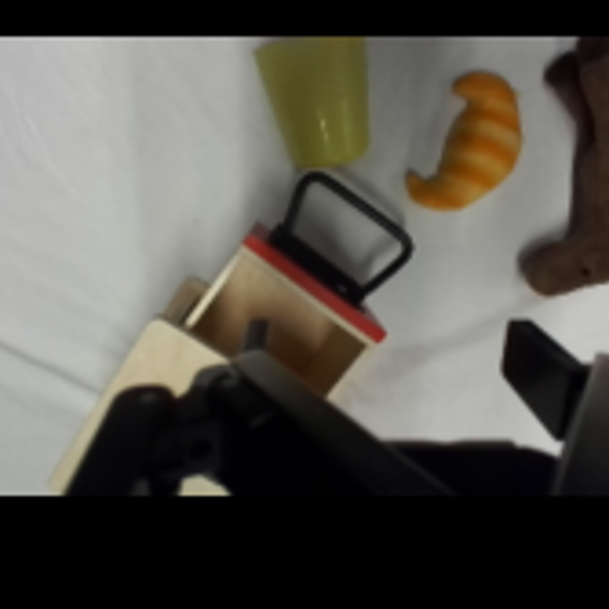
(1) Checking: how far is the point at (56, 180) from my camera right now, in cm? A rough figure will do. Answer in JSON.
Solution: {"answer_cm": 36}
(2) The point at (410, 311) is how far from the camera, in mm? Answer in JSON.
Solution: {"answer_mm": 405}
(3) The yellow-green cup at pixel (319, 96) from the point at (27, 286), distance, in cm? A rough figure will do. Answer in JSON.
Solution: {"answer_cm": 31}
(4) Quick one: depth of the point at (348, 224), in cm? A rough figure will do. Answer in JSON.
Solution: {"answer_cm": 38}
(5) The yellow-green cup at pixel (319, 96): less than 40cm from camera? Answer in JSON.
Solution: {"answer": true}
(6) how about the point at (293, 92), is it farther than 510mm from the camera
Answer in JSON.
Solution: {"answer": false}
